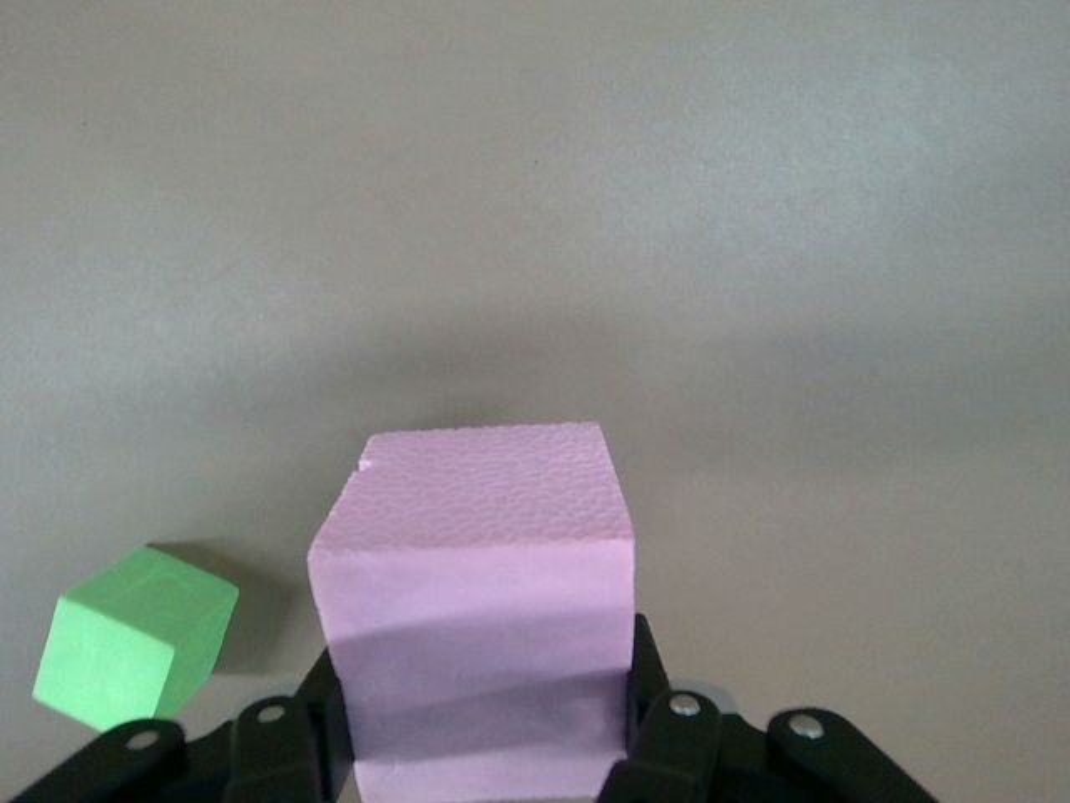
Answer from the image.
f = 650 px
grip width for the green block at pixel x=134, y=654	88 mm
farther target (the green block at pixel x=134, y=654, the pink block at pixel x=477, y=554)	The green block
